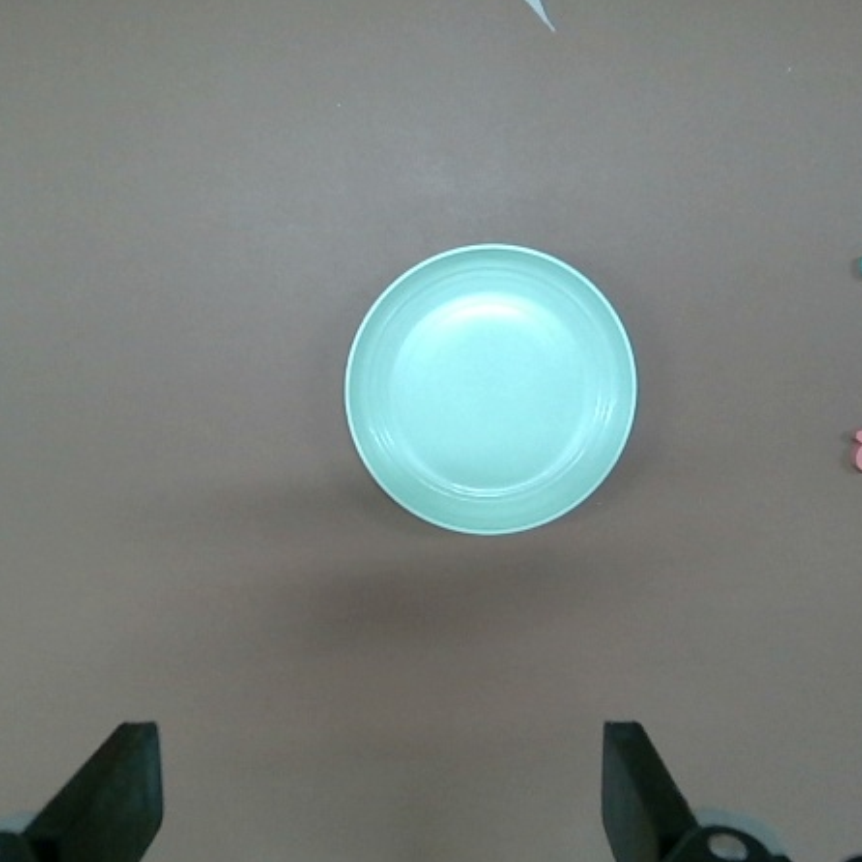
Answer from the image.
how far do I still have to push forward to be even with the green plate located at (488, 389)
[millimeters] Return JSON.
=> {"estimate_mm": 373}
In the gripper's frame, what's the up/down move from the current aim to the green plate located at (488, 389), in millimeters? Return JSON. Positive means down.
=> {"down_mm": -76}
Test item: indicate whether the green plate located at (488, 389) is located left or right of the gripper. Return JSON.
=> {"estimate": "right"}
